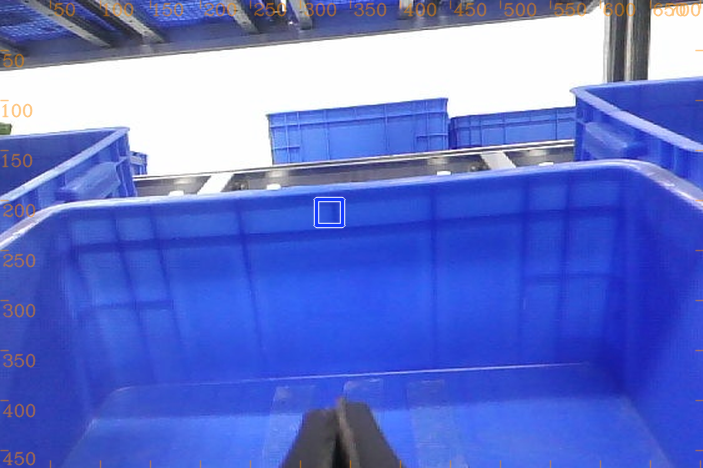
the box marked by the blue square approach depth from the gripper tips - 33 centimeters
